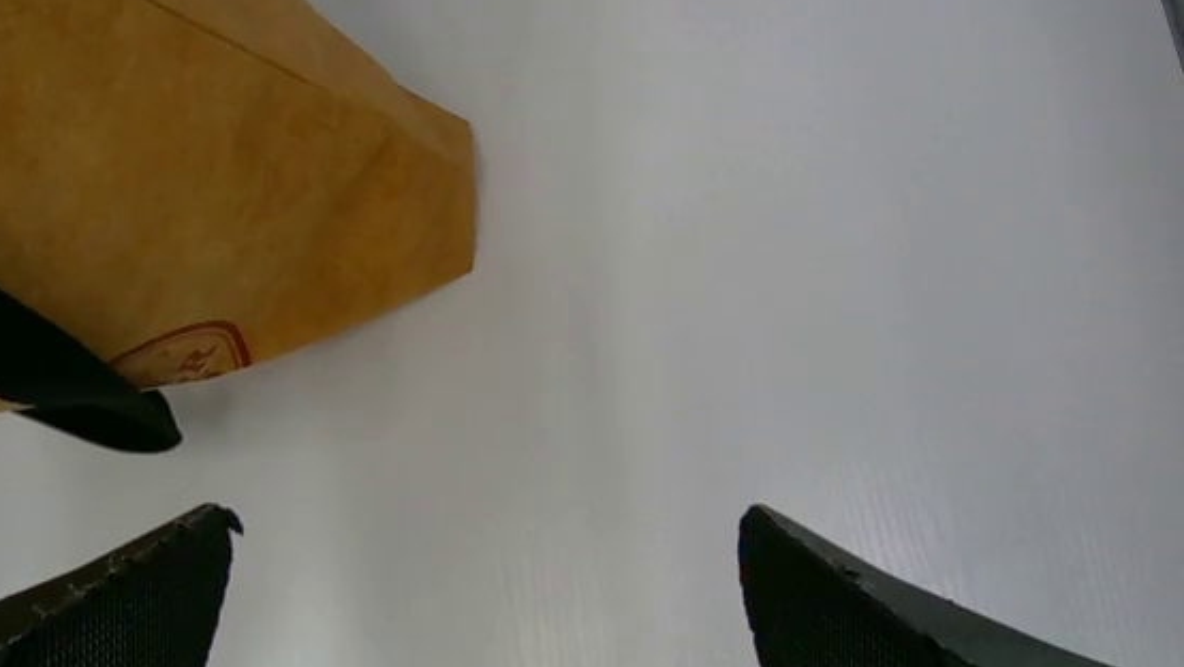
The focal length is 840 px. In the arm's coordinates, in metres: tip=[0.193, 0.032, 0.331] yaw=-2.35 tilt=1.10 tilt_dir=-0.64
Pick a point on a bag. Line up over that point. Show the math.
Bag: pixel (165, 180)
Going straight down, the gripper lands at: (633, 559)
Gap right in the picture ≈ -0.168 m
Gap up in the picture ≈ 0.146 m
Picture right, in the arm's axes = (cos(yaw), sin(yaw)) = (cos(-2.35), sin(-2.35)) = (-0.703, -0.711)
Picture up, in the arm's axes = (-sin(yaw), cos(yaw)) = (0.711, -0.703)
Move = gap right · picture right + gap up · picture up = -0.168 · (-0.703, -0.711) + 0.146 · (0.711, -0.703) = (0.222, 0.017) m
New position = tip + move = (0.193, 0.032) + (0.222, 0.017) = (0.415, 0.049) m
Distance to move = √(0.222² + 0.017²) = 0.223 m
Lined up before the move (within 0.02 m)? 0.223 ≥ 0.02, so no
